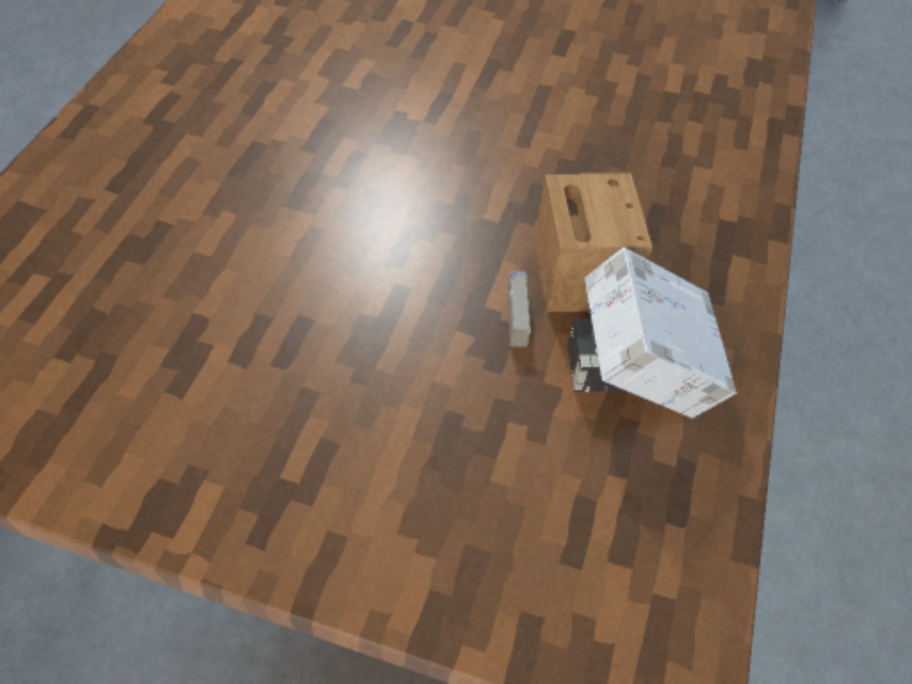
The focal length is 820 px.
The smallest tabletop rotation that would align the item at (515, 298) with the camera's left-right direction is 90 deg.
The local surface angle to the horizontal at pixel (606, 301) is 56 deg.
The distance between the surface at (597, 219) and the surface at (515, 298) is 8.9 cm.
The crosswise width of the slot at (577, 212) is 1.3 cm.
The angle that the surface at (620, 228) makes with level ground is 0 deg.
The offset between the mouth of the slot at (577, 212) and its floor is 1.7 cm.
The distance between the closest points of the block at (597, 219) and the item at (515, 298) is 1.7 cm.
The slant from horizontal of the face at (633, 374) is 90 deg.
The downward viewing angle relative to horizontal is 54 deg.
